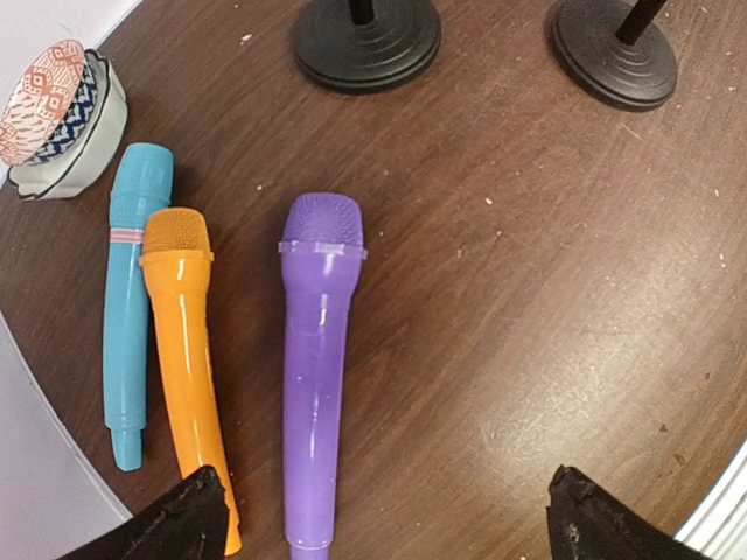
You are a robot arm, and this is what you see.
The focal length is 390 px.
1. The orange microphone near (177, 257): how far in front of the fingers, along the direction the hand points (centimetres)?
Around 13 cm to go.
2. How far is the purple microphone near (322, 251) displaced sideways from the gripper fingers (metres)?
Roughly 0.03 m left.
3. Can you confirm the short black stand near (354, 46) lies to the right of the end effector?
no
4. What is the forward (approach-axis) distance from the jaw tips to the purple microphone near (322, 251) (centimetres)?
12 cm along the approach axis.
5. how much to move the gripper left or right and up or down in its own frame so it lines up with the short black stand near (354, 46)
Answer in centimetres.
Move 2 cm left and 15 cm up.
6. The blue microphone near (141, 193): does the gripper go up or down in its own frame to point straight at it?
You'd move up.
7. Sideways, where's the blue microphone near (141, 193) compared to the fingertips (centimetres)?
I'd say 16 cm left.
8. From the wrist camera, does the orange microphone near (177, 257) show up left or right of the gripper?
For the orange microphone near (177, 257), it's left.
